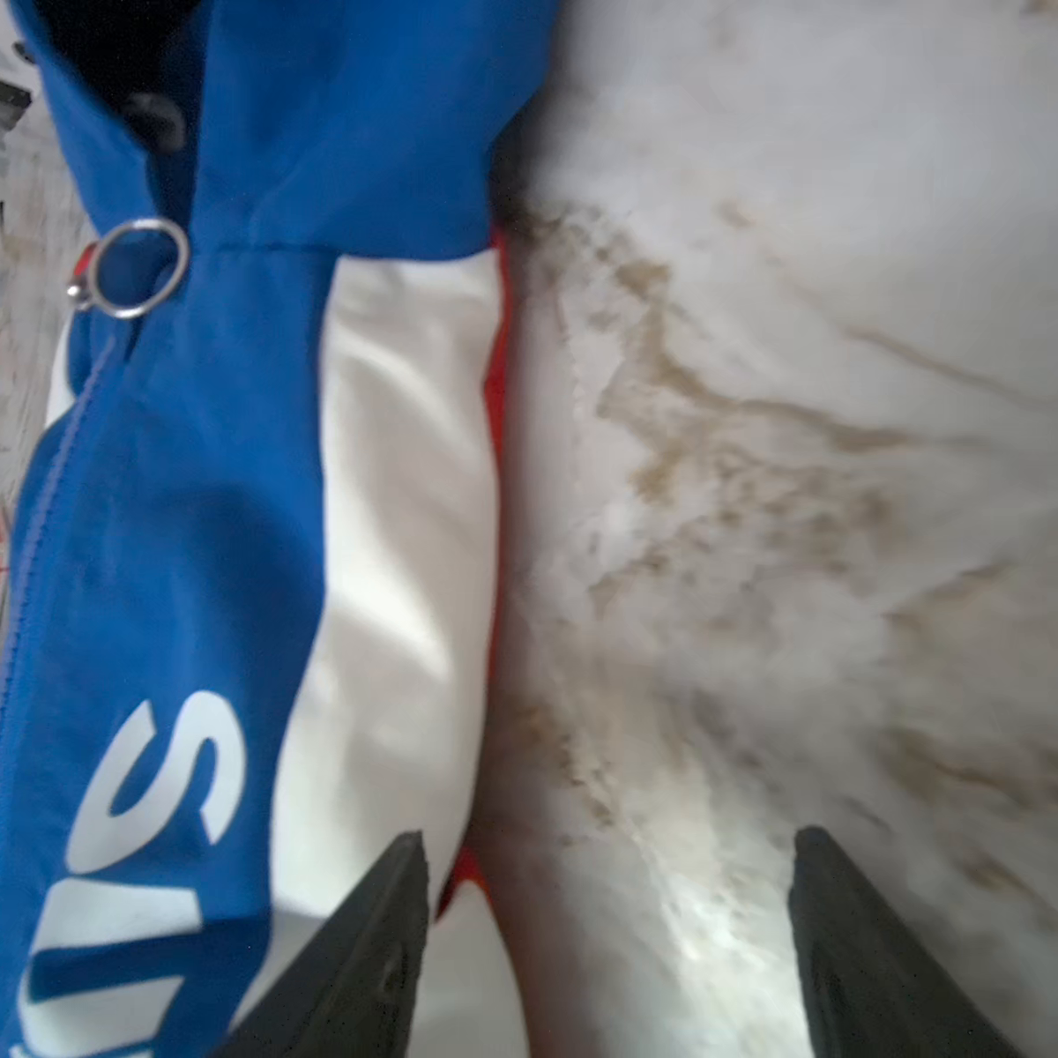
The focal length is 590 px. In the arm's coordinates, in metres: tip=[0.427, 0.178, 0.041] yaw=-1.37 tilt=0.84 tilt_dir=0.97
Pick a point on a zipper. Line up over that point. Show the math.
Zipper: at (22, 566)
Where the gripper would land: (674, 821)
Offset right in the picture ≈ -0.126 m
Offset up in the picture ≈ 0.046 m
Picture right, in the arm's axes = (cos(yaw), sin(yaw)) = (cos(-1.37), sin(-1.37)) = (0.199, -0.980)
Picture up, in the arm's axes = (-sin(yaw), cos(yaw)) = (0.980, 0.199)
Move = offset right * picture right + offset up * picture up = -0.126 * (0.199, -0.980) + 0.046 * (0.980, 0.199) = (0.020, 0.133) m
New position = tip + move = (0.427, 0.178) + (0.020, 0.133) = (0.447, 0.311) m
Length of the move = sqrt(0.020^2 + 0.133^2) = 0.134 m
Lined up to begin with (within 0.02 m)? 0.134 >= 0.02, so no
